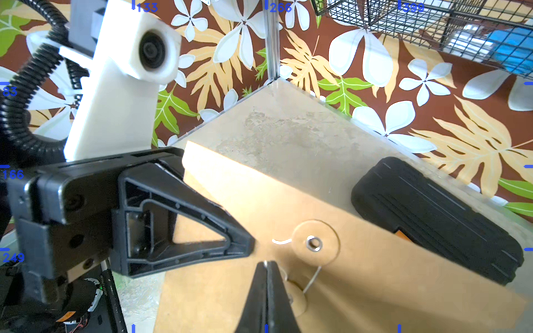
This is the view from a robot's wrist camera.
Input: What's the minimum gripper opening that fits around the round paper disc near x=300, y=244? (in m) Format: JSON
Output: {"value_m": 0.025}
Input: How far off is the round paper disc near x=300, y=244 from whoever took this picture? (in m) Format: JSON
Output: {"value_m": 0.099}
